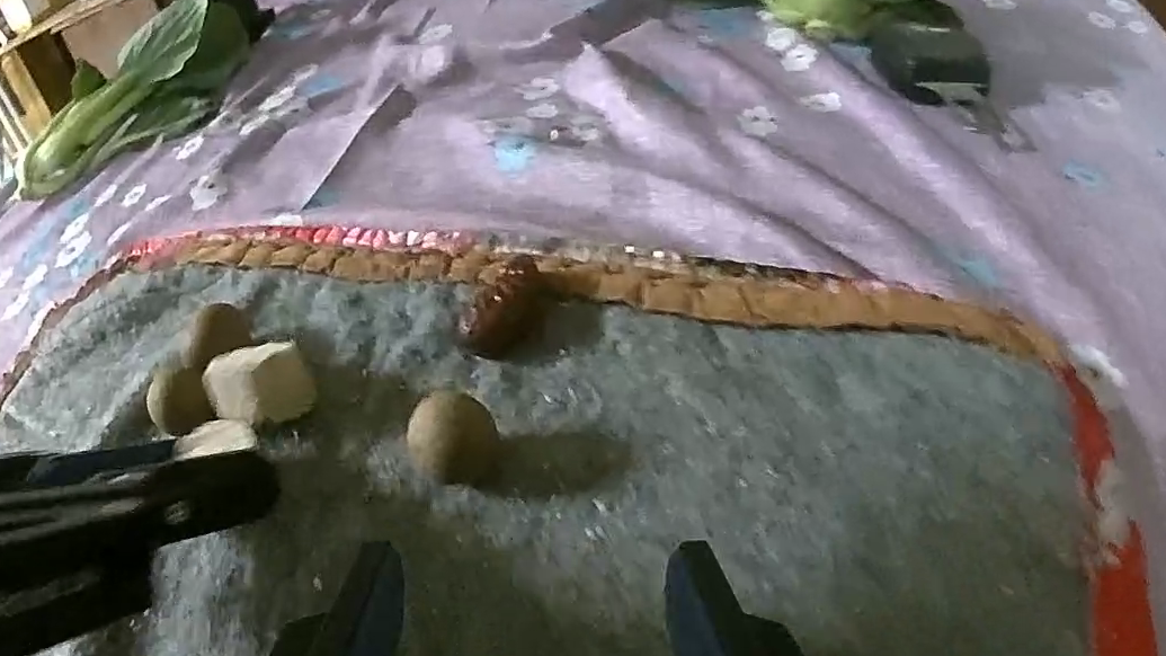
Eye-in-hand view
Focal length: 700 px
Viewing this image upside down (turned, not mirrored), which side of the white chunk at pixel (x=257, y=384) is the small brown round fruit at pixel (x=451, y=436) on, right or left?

Left

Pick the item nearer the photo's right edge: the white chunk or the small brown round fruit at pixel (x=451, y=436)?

The small brown round fruit

